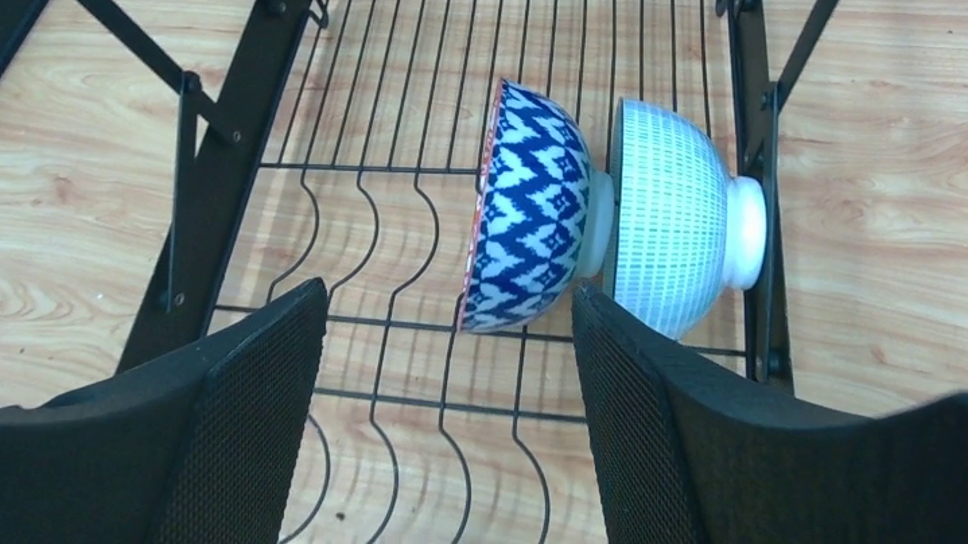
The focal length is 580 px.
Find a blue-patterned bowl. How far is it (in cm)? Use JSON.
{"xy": [545, 197], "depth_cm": 21.4}
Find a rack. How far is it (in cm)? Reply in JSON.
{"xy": [593, 4], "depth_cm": 38.4}
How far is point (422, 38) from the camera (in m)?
0.399
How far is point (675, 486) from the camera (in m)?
0.074
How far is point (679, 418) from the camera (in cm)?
7.3
